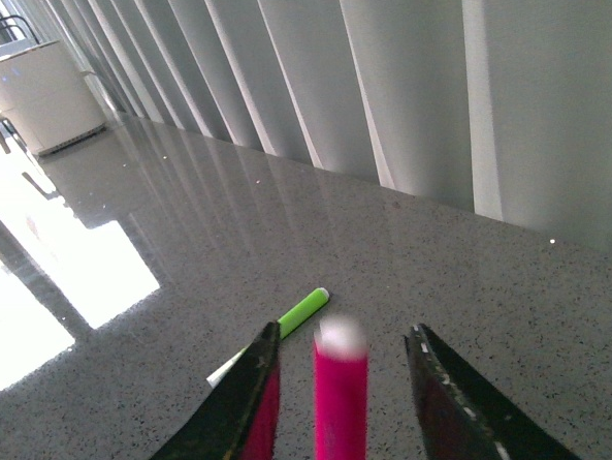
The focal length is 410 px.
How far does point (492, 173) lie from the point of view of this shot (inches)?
15.2

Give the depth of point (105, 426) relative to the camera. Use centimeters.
33.6

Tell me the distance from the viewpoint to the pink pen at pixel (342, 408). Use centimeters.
10.5

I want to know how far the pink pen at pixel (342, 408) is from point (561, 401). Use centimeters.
22.3

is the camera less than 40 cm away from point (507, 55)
yes

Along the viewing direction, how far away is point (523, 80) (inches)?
12.8

